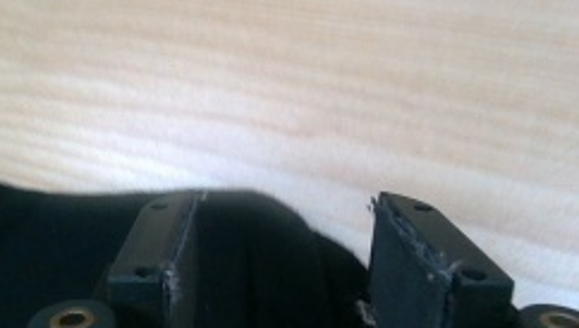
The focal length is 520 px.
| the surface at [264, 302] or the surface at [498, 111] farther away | The surface at [498, 111] |
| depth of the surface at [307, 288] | 14 cm |
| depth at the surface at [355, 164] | 18 cm |
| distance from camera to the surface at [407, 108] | 19 cm |
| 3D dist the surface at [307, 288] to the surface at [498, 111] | 9 cm |
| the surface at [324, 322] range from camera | 14 cm |
